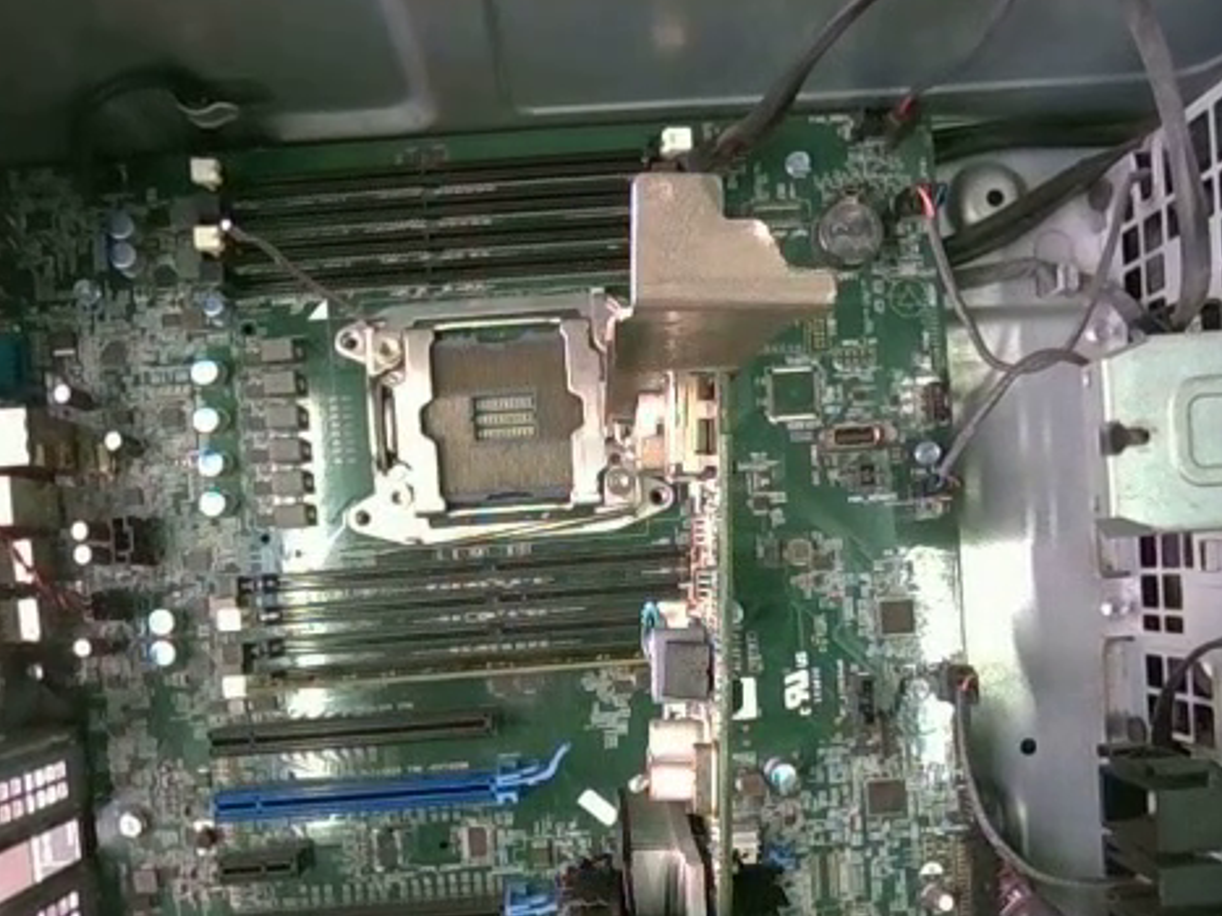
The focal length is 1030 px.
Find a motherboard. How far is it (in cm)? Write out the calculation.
Pixel: (446, 592)
Edges: (58, 628), (952, 551)
Size in the image = √((952 − 58)² + (628 − 551)²) = 897 px
Physical size ≈ 28.6 cm
Depth = focal length × physical size ÷ size in the image = 1030 × 28.6 ÷ 897 = 32.8 cm
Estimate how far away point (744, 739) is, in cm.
33.4
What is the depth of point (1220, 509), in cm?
25.4
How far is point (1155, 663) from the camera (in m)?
0.336
